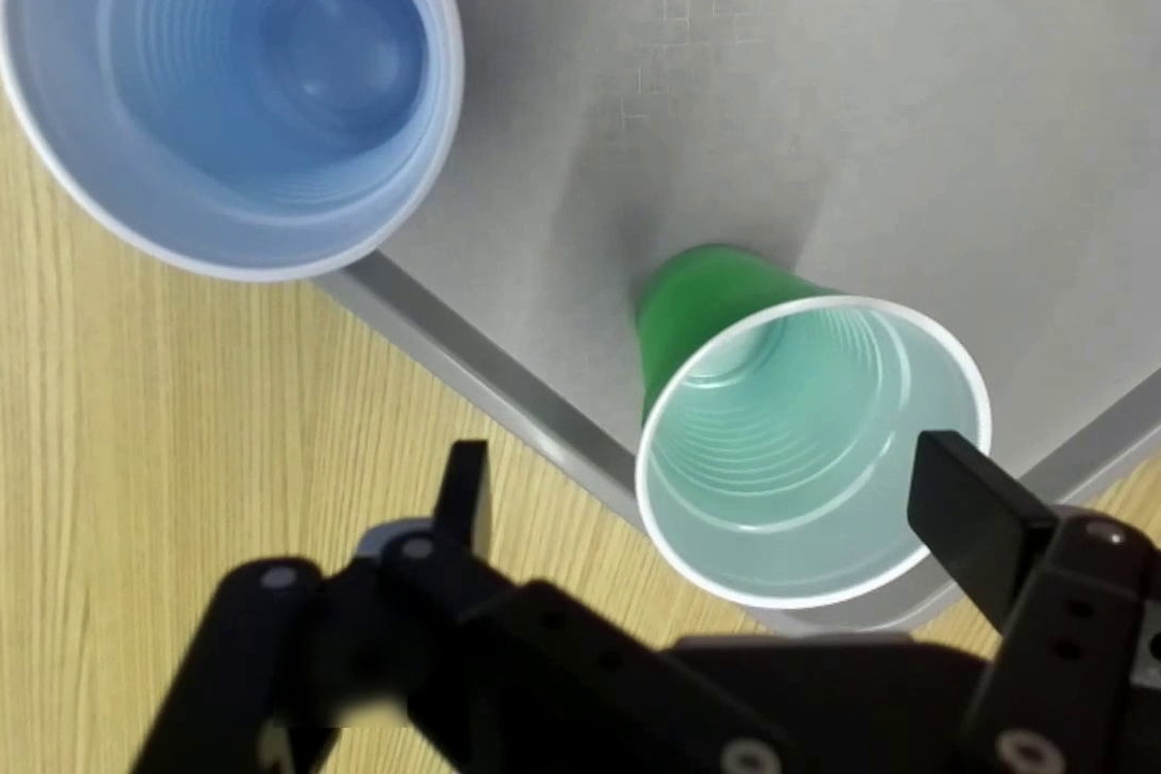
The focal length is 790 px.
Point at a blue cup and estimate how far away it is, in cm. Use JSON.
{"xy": [231, 129], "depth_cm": 23.7}
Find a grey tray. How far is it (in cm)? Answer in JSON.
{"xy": [882, 140], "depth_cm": 28.9}
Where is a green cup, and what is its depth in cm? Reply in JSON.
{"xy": [796, 431], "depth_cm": 27.5}
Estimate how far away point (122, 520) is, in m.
0.343
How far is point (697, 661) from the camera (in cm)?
9.5
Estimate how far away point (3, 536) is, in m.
0.343
